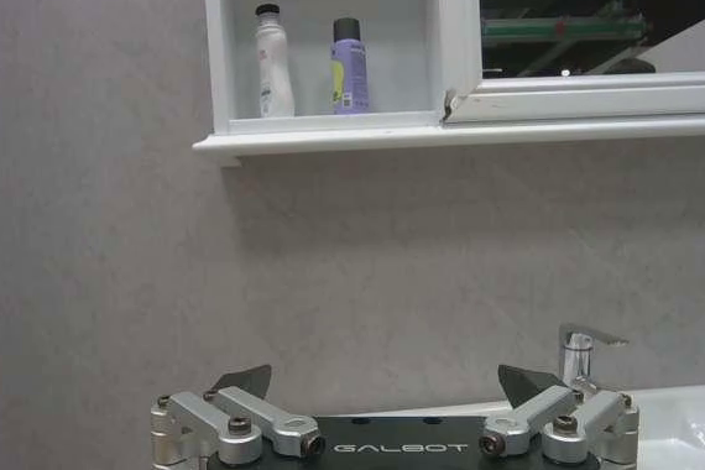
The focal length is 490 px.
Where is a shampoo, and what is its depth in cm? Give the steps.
Location: (349, 68)
Edges: (345, 17), (351, 114)
Size in pixels = √((351 − 345)² + (114 − 17)²) = 97 px
True size ≈ 12.0 cm
Depth = focal length × true size / size in pixels = 490 × 12.0 / 97 = 60.6 cm
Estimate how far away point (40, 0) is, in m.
0.666
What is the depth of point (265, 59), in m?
0.609
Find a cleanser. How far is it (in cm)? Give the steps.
Location: (272, 63)
Edges: (270, 2), (278, 116)
Size in pixels = √((278 − 270)² + (116 − 2)²) = 114 px
True size ≈ 14.3 cm
Depth = focal length × true size / size in pixels = 490 × 14.3 / 114 = 61.5 cm
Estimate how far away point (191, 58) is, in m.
0.677
